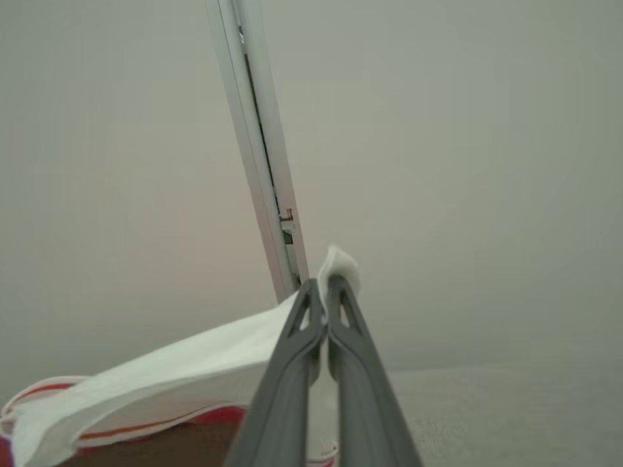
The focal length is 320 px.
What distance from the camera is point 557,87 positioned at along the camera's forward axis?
1.488ft

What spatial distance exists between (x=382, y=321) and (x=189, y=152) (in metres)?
0.439

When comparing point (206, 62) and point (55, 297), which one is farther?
point (55, 297)

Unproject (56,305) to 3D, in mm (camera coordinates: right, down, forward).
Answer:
(-498, 140, 623)

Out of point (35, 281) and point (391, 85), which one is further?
point (35, 281)

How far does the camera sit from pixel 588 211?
0.489 metres

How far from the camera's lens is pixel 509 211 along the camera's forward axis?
0.505m

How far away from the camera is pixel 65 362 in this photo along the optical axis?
65.5 centimetres

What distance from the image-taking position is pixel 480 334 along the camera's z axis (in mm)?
562

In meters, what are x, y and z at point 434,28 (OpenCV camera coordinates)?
(0.169, -0.282, 0.454)

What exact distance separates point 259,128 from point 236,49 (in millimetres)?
111

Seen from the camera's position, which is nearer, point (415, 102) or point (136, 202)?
point (415, 102)

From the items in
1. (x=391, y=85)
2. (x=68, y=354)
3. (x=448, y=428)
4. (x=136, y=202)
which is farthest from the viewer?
(x=68, y=354)

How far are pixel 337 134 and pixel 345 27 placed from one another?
141 mm

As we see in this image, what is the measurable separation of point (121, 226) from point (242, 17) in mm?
389

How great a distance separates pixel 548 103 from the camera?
0.460m

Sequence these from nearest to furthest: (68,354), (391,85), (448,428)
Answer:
(448,428)
(391,85)
(68,354)

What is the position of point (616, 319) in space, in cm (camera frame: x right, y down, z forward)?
(53.2, 14.8, 52.3)

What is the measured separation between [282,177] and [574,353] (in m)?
0.609

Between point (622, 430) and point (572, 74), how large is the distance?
45.6 centimetres

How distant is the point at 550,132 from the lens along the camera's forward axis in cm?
47.0

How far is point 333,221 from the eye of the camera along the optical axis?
54.5 cm

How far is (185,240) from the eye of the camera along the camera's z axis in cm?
57.1
